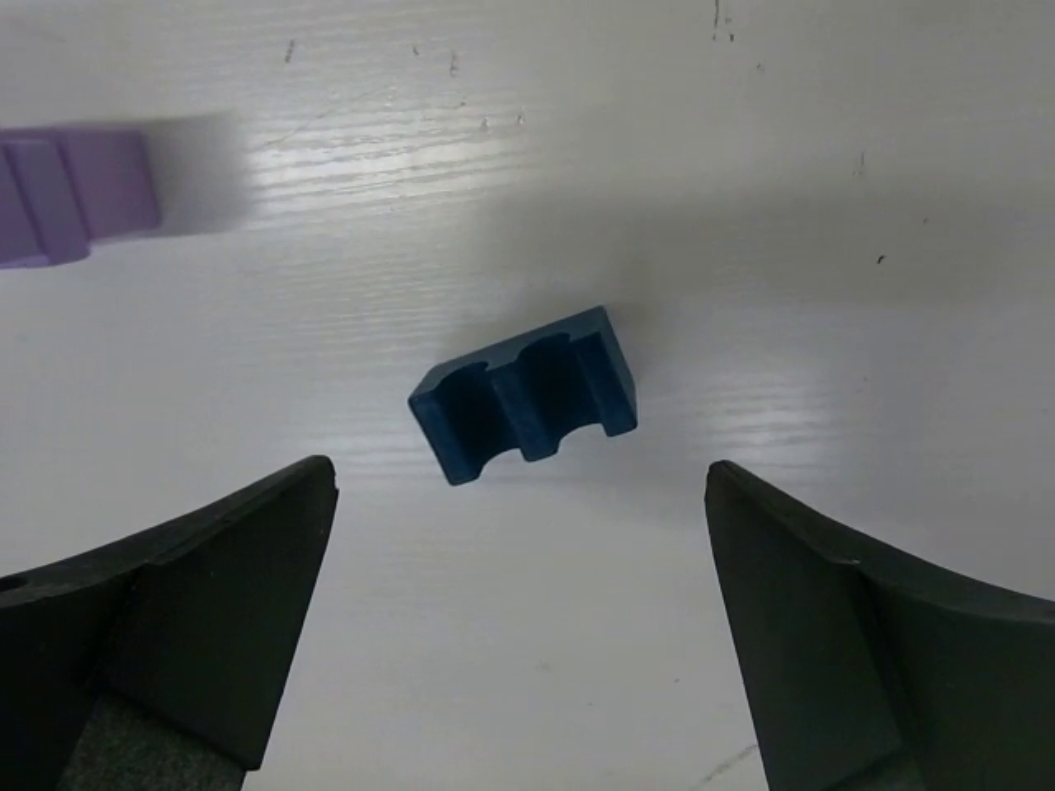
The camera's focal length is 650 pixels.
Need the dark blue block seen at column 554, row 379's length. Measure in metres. 0.061
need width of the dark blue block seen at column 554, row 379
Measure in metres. 0.037
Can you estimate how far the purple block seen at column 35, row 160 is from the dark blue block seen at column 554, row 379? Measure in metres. 0.143
